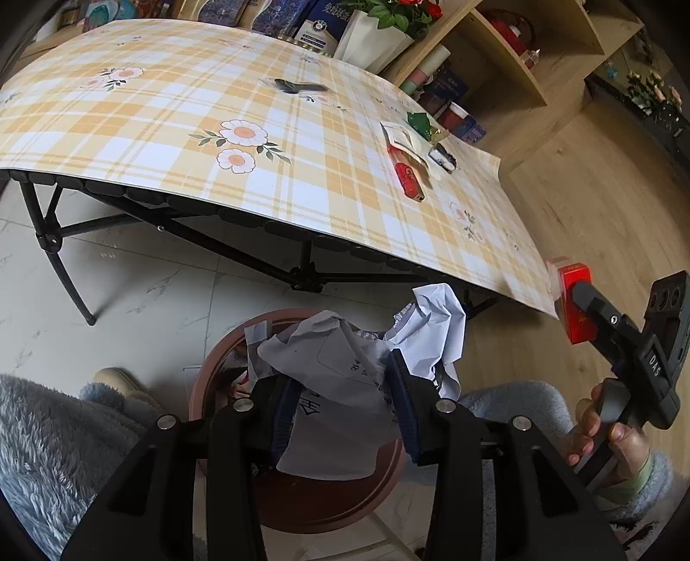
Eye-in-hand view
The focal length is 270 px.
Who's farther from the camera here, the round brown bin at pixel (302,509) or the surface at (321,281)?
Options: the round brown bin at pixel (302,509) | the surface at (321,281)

the surface at (321,281)

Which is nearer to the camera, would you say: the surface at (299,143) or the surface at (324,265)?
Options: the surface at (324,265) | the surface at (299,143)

the surface at (299,143)

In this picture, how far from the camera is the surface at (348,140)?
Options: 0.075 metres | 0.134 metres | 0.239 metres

0.239 metres

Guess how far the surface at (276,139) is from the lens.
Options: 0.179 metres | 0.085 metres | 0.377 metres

0.179 metres

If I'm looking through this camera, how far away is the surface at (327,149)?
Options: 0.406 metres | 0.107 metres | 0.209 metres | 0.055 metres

0.209 metres

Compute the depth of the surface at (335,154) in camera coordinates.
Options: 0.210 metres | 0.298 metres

0.210 metres

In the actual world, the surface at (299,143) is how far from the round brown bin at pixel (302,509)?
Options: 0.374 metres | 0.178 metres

0.374 metres

